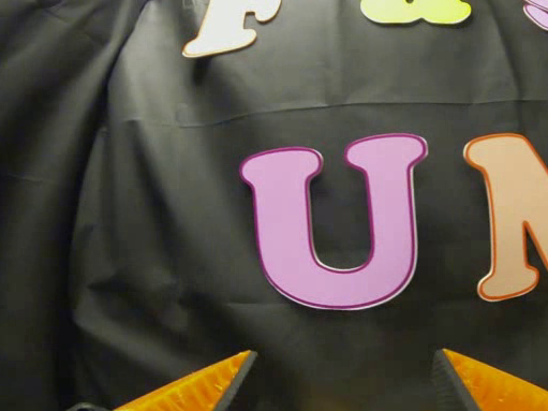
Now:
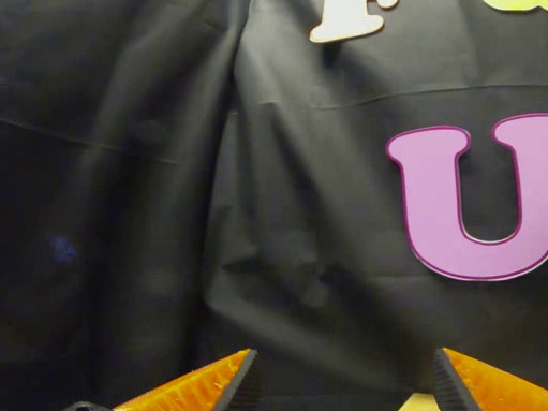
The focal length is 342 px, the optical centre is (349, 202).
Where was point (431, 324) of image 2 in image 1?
[291, 353]
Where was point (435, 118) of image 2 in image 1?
[290, 138]
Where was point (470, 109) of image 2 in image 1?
[326, 129]
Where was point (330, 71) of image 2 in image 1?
[197, 87]
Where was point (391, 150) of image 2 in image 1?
[244, 172]
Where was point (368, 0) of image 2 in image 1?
[247, 13]
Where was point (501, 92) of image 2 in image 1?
[363, 111]
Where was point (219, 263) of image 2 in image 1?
[84, 283]
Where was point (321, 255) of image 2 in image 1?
[178, 279]
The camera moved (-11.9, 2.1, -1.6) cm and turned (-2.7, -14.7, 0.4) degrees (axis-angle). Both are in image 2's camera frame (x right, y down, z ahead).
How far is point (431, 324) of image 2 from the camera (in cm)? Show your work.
Same point in image 1: (291, 353)
Lens distortion: too large to triangulate
Estimated depth ≈ 62.3 cm
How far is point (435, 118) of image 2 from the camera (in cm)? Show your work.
Same point in image 1: (290, 138)
Lens distortion: too large to triangulate
Estimated depth ≈ 63.5 cm
